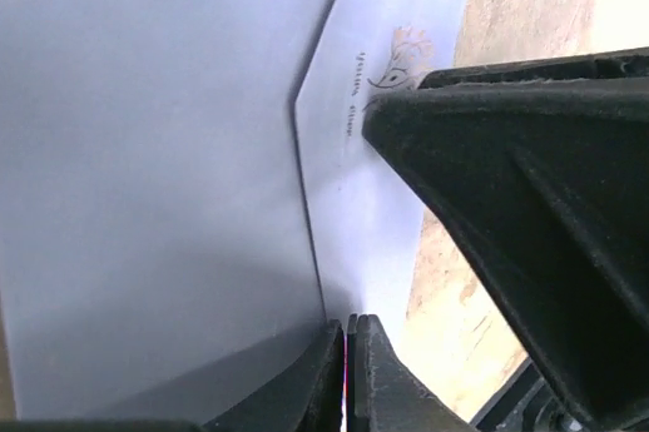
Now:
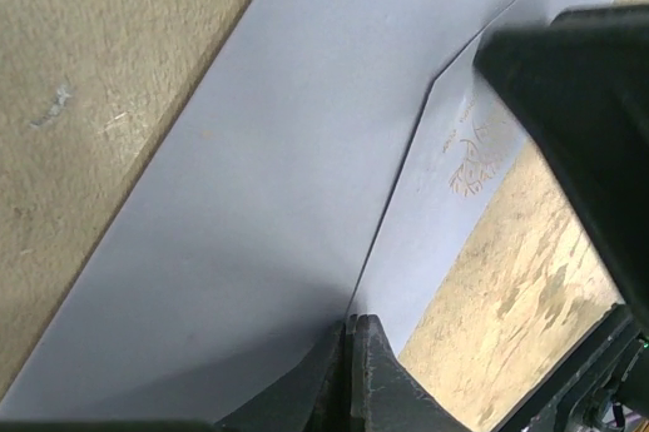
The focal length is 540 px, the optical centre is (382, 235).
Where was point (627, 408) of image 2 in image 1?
hidden
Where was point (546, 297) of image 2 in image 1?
hidden
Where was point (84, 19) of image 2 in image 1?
out of view
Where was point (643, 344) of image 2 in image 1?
hidden
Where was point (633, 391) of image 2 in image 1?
hidden
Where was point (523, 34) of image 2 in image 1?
moved
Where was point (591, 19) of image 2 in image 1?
moved
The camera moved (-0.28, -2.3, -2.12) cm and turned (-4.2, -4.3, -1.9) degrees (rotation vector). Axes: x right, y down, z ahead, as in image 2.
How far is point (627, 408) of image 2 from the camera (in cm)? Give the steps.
Match in image 1: hidden, so can't triangulate
Depth: about 43.5 cm
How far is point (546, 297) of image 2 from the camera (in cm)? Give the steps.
Match in image 1: hidden, so can't triangulate
Depth: about 26.9 cm
